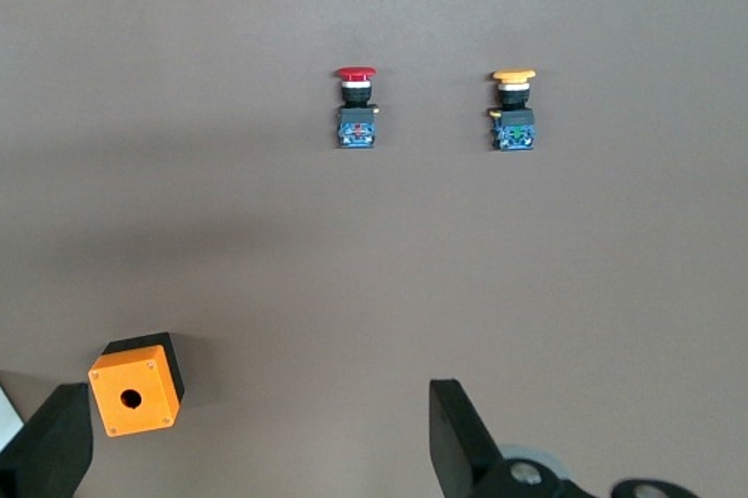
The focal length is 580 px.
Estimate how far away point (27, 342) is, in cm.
64.2
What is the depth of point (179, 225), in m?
0.61
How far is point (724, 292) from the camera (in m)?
0.62
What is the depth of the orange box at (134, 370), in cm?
61.2
